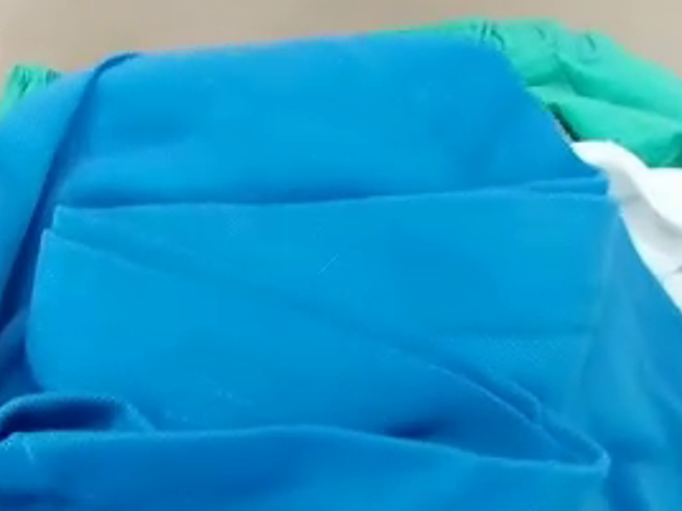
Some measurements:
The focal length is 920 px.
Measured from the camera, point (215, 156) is 17.5 cm away.
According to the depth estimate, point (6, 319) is 15.9 cm from the camera.
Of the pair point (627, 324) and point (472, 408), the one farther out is point (627, 324).
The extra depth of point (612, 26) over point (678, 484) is 15.8 cm.
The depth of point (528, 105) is 18.2 cm.
